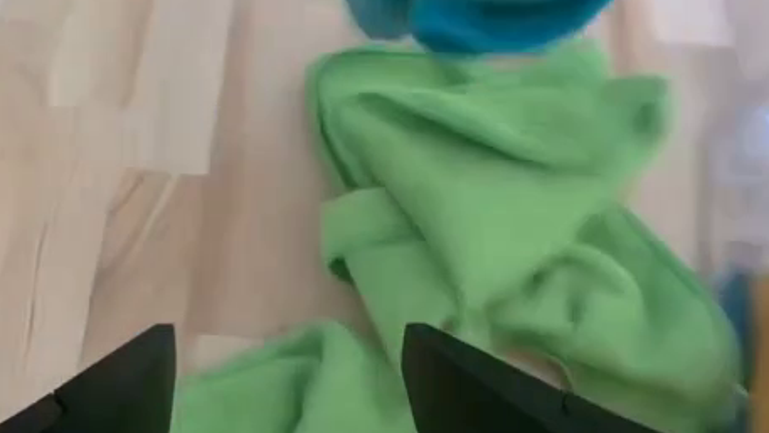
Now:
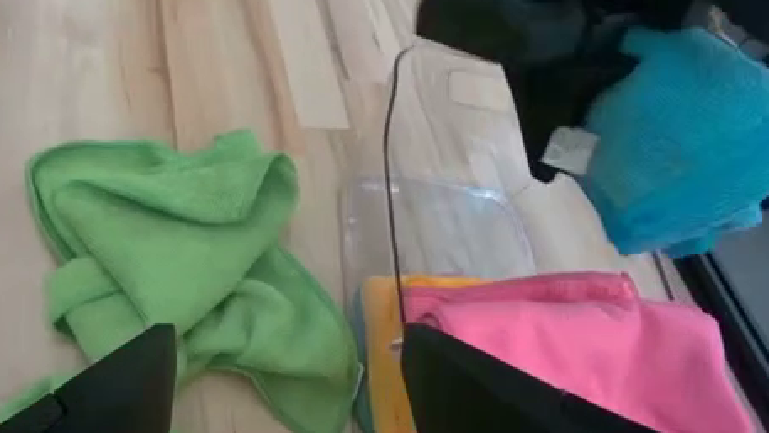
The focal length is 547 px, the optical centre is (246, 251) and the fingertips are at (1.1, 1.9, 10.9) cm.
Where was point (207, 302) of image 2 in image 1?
[528, 265]
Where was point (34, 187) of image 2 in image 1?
[316, 97]
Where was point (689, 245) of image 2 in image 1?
out of view
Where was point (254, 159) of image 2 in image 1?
[606, 84]
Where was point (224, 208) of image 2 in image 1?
[562, 145]
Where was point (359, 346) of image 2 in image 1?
[737, 360]
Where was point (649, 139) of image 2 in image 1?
out of view
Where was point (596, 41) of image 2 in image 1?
out of view
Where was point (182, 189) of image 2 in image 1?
[506, 115]
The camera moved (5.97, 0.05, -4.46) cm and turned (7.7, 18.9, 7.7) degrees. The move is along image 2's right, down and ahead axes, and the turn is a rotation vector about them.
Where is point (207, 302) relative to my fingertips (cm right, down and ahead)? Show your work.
Same point in image 1: (528, 265)
Lens distortion: small
With the camera's turn undone = (528, 265) rotated by (-7.7, -18.9, -7.7) degrees = (332, 311)
Parallax in x = 332 - 207 = 125 px
Pixels from centre = 332 - 246 = 86 px
Depth = (focal length × move right - pixels from centre × move ahead) / parallax = (547 × 5.97 - 86 × (-4.46)) / 125 = (3265.59 - (-383.56)) / 125 = 3649.15 / 125 = 29.2 cm
Right of the camera = (x - centre x) × depth / focal length = (207 - 246) × 29.2 / 547 = -2.1 cm
Down from the camera = (y - centre y) × depth / focal length = (302 - 251) × 29.2 / 547 = 2.7 cm
From the fingertips = (right, down, depth) - fingertips = (-2.1, 2.7, 29.2) - (1.1, 1.9, 10.9) = (-3.2, 0.8, 18.3) cm
Between the fingers? no
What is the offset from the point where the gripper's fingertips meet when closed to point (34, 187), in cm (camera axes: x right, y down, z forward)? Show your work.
Same point in image 1: (316, 97)
Lens distortion: small
With the camera's turn undone = (316, 97) rotated by (-7.7, -18.9, -7.7) degrees = (118, 177)
Parallax in x = 118 - 34 = 84 px
Pixels from centre = 118 - 246 = -128 px
Depth = (focal length × move right - pixels from centre × move ahead) / parallax = (547 × 5.97 - (-128) × (-4.46)) / 84 = (3265.59 - 570.88) / 84 = 2694.71 / 84 = 32.1 cm
Right of the camera = (x - centre x) × depth / focal length = (34 - 246) × 32.1 / 547 = -12.4 cm
Down from the camera = (y - centre y) × depth / focal length = (187 - 251) × 32.1 / 547 = -3.8 cm
From the fingertips = (right, down, depth) - fingertips = (-12.4, -3.8, 32.1) - (1.1, 1.9, 10.9) = (-13.5, -5.7, 21.2) cm
Between the fingers? no
